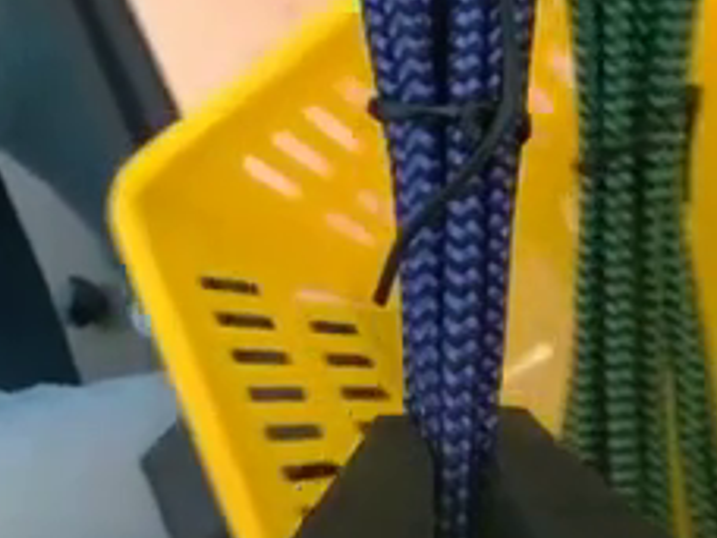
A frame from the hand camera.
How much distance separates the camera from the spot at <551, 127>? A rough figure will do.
The camera is 20 centimeters from the spot at <551, 127>.
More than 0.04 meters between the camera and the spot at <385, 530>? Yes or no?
Yes
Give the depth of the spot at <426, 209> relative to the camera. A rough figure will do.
Depth: 10 centimeters.
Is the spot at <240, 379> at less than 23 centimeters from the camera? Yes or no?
Yes
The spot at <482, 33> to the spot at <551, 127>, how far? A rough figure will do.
Around 10 centimeters, point to point.
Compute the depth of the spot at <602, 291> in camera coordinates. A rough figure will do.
I'd say 13 centimeters.
